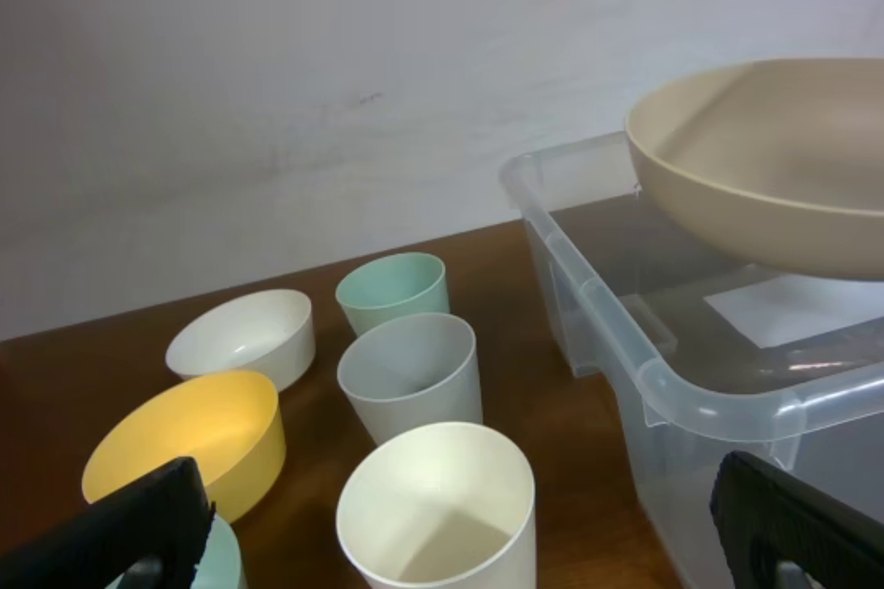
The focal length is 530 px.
[request] From fingertips to the container at column 855, row 401, what's the distance? Answer in a sentence.
[reply] The container at column 855, row 401 is 10.9cm away.
[request] Tell me whether the teal cup is left or right of the end effector. Tell me briefly.
[reply] Easy: left.
[request] how far in front of the tool tip is the teal cup, along the approach
Tell me briefly.
[reply] Around 29.0cm forward.
